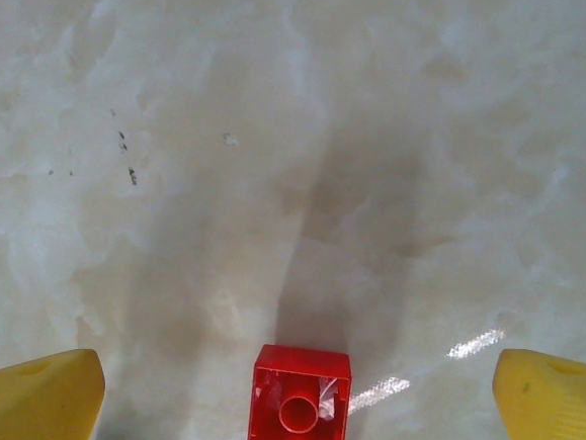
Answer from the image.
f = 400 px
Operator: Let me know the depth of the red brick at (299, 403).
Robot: 5.4 inches
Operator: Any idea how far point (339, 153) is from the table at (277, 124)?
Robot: 1.0 inches
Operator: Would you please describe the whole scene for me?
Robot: A camera looks down at a glossy, cream and grey marbled surface with a few small dark marks on it. A red plastic brick with a round tube inside sits near the bottom of the view, between two yellow gripper fingers. Soft shadows and a broken streak of bright light fall across the surface.
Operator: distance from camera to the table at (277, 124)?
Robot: 5.8 inches
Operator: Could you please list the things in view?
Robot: A red plastic brick, two yellow gripper fingers and a marbled surface.
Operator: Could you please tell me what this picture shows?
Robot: It shows a hollow red plastic brick on a pale marbled surface, with a yellow gripper finger at each side of the view.
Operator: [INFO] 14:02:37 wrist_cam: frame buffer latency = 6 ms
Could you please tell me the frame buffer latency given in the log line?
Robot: 6 ms
